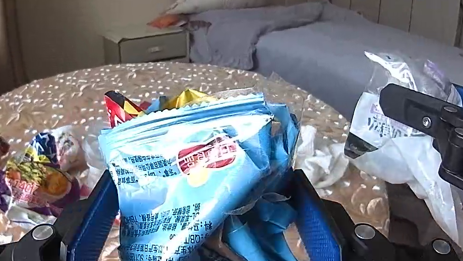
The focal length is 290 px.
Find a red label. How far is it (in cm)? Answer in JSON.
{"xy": [217, 154], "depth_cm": 9.1}
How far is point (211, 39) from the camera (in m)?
1.606
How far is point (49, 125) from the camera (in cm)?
44.6
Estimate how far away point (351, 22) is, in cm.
209.8
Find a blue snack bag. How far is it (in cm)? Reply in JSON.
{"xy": [183, 168], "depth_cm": 9.2}
